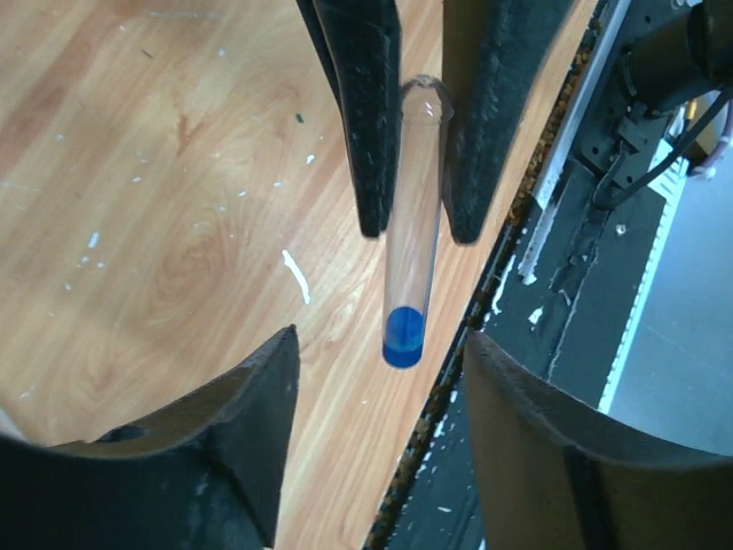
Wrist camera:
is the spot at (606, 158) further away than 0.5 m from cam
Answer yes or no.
No
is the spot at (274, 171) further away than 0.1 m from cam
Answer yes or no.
Yes
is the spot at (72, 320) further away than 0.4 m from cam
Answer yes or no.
No
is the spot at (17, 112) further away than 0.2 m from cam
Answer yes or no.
Yes
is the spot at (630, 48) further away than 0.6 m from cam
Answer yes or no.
No
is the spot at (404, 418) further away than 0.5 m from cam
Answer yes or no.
No
